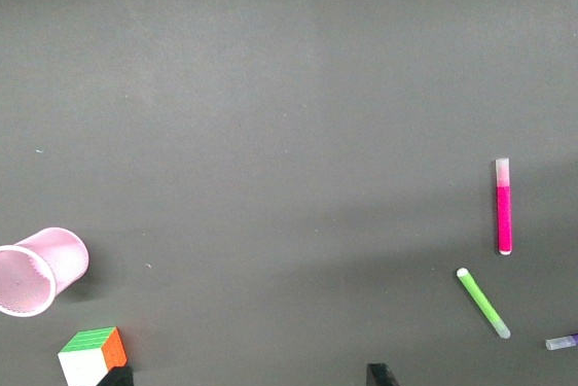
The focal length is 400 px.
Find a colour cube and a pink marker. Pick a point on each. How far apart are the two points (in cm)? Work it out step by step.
Colour cube: at (92, 357), depth ~ 53.6 cm
Pink marker: at (503, 207), depth ~ 53.1 cm
Gap in the image plane ~ 59.0 cm
Depth gap = 53.6 - 53.1 = 0.5 cm
Straight-line distance = sqrt(gap in the image plane**2 + depth gap**2) = sqrt(59.0**2 + 0.5**2) = 59.0 cm
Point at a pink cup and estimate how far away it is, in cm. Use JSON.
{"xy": [27, 272], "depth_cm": 51.8}
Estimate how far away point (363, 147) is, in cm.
51.5
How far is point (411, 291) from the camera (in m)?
0.573
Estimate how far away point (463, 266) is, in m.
0.562
